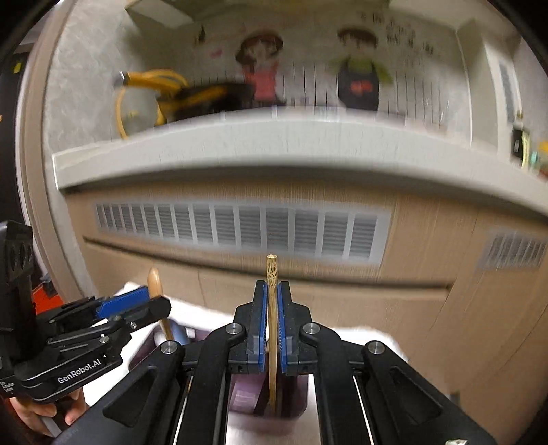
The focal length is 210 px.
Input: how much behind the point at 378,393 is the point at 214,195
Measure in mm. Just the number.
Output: 230
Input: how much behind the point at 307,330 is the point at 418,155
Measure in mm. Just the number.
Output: 95
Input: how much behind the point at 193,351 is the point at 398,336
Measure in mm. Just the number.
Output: 225
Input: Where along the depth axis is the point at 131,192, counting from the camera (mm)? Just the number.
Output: 316
